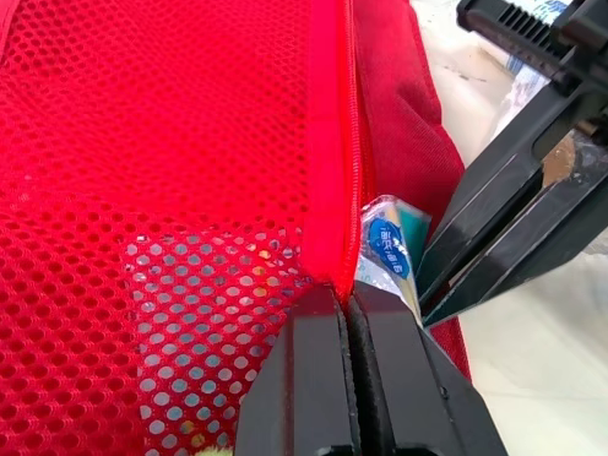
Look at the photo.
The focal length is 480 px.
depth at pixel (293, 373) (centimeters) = 6.6
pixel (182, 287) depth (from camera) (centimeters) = 10.6
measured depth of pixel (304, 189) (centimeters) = 12.7
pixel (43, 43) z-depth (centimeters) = 14.9
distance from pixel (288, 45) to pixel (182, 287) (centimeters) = 9.7
